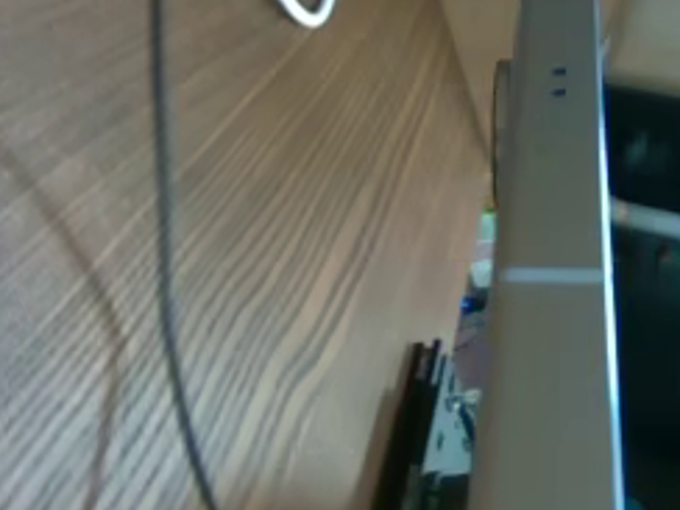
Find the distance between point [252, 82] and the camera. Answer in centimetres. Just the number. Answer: 47.9
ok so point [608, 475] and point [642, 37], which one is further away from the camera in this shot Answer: point [642, 37]
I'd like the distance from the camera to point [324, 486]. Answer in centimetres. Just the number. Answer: 47.1
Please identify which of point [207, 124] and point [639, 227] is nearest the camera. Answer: point [639, 227]
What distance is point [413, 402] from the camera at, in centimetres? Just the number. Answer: 58.9
